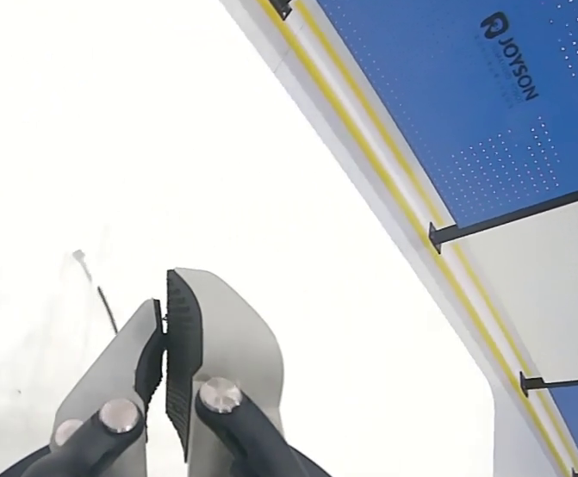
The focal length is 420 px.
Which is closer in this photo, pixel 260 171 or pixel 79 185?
pixel 79 185

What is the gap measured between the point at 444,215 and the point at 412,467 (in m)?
2.362

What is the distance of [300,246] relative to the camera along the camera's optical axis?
0.354 meters

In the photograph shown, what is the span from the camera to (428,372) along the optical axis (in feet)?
1.574

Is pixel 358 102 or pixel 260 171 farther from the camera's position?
pixel 358 102

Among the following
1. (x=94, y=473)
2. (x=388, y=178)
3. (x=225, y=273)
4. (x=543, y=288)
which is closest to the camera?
(x=94, y=473)

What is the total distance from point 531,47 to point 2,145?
2158mm

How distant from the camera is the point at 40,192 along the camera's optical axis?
0.611ft

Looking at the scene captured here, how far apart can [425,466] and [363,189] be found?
180.2cm

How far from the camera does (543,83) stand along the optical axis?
2001mm

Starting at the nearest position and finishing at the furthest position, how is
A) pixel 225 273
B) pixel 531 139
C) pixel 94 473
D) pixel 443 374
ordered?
pixel 94 473 → pixel 225 273 → pixel 443 374 → pixel 531 139

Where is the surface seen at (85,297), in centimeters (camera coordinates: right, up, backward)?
(-9.9, -3.0, -19.0)

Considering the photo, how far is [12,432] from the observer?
14.6cm

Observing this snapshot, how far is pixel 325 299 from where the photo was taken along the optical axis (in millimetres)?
361

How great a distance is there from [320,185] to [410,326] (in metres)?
0.182

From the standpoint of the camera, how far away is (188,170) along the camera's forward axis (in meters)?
0.276

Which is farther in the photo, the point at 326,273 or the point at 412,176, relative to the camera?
the point at 412,176

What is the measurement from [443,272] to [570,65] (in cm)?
120.8

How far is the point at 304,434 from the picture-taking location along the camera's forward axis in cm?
29.2

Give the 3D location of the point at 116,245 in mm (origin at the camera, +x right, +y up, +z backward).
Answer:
(-92, -5, -214)

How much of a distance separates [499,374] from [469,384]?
2781 millimetres

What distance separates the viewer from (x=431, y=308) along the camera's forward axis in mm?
534

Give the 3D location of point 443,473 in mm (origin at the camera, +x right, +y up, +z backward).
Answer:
(150, -234, -442)
